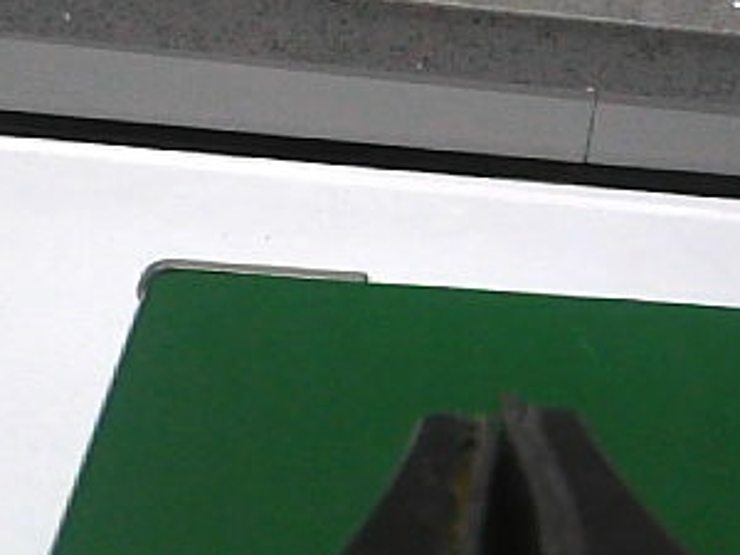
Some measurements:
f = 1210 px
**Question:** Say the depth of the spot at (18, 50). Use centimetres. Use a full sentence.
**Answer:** The image puts the spot at (18, 50) at a depth of 60.2cm.

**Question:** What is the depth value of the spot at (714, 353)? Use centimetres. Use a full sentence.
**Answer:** The z-distance from the camera to the spot at (714, 353) is 41.3cm.

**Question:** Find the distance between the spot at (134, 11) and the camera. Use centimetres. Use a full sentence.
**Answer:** The distance between the lens and the spot at (134, 11) is 58.0cm.

